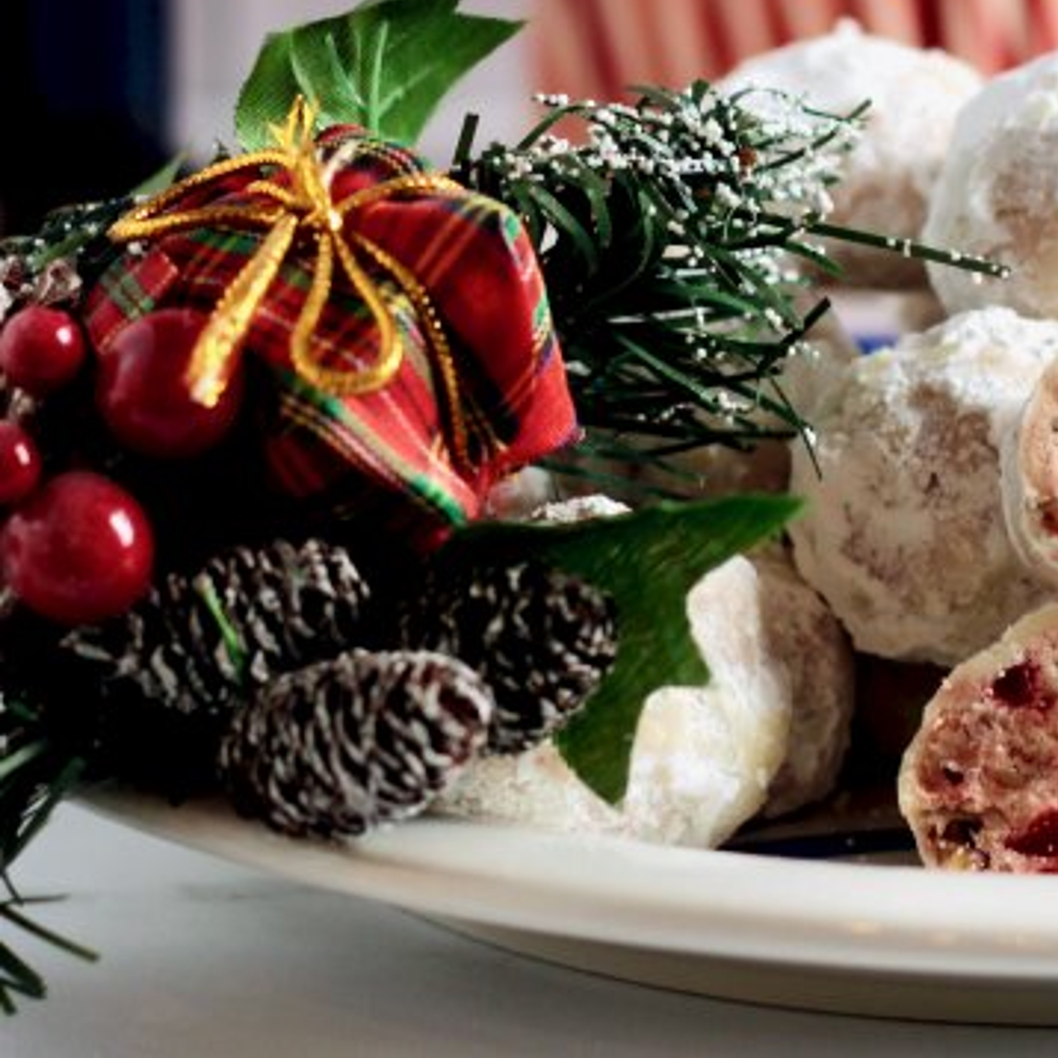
- I want to know how far the evergreen sprig seen at [678, 255] is from the gold ribbon bow seen at [332, 258].
- 0.048 meters
- Is the separation between the red tartan wrapping seen at [412, 406] and the camera under 0.2 meters? Write 1 for yes and 0 for no.
- 0
- What distance is the pine cone seen at [231, 625] from the camera at?
- 0.439 meters
- Is the gold ribbon bow seen at [332, 258] more than 0.7 meters from where the picture was taken? Write 1 for yes and 0 for no.
- 0
- How far is the spot at pixel [731, 769] from the mexican wedding cookie seen at [669, 743]?
- 0.009 meters
- Estimate depth: the mexican wedding cookie seen at [669, 743].
- 0.460 meters
